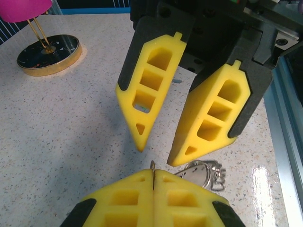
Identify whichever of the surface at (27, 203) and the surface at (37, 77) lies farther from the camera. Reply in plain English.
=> The surface at (37, 77) lies farther out.
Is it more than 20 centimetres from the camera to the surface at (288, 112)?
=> yes
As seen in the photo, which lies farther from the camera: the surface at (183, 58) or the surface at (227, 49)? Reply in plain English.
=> That would be the surface at (183, 58).
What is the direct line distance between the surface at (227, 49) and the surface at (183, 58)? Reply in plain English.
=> I'd say 4.2 centimetres.
